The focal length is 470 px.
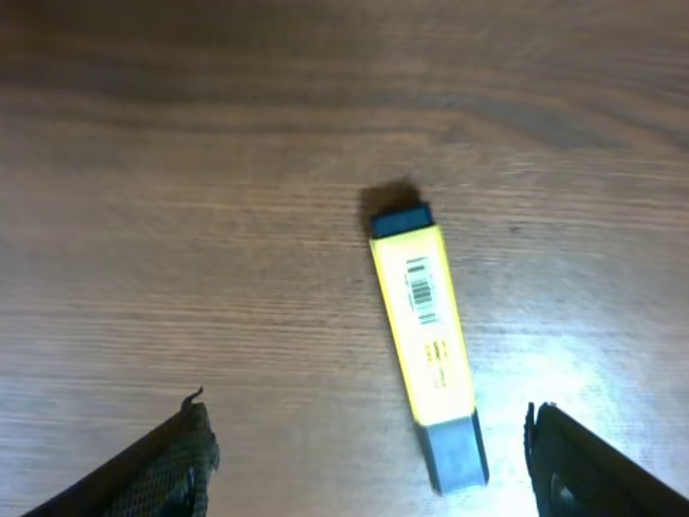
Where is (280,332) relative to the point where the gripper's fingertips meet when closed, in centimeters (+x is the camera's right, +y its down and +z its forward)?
(-3.1, -0.5, 9.2)

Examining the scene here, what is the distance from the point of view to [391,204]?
17.4 cm

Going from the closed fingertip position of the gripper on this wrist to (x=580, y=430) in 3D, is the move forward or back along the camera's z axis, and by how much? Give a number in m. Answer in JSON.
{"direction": "back", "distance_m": 0.017}

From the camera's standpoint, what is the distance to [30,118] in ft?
0.560

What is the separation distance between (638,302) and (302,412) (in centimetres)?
14.4

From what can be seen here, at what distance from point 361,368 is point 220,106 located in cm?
11.3

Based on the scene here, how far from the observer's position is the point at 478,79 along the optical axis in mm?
163

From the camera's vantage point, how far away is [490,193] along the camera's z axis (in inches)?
6.76

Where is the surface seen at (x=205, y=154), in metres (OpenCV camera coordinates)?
(-0.050, -0.038, 0.172)

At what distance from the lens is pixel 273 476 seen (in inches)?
7.98

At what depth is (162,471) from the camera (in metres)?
0.074

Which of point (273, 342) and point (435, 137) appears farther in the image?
point (273, 342)

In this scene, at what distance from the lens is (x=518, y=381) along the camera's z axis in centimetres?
18.9

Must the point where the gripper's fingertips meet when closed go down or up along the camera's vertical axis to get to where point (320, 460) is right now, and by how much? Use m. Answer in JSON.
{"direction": "down", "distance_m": 0.052}

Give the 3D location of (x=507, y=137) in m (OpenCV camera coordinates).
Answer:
(0.060, -0.045, 0.167)

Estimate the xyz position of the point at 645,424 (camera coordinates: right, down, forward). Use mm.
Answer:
(131, 72, 193)

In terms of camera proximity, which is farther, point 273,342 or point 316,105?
point 273,342

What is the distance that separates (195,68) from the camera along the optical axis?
16.5 centimetres

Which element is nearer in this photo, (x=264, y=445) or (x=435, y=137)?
(x=435, y=137)

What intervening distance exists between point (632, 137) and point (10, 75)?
22.3 cm

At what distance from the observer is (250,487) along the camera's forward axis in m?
0.204

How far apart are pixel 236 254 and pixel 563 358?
0.138 meters

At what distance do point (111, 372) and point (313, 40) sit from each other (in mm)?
151

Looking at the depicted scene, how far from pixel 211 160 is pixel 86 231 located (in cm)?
5.5

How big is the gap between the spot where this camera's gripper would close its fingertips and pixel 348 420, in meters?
0.106
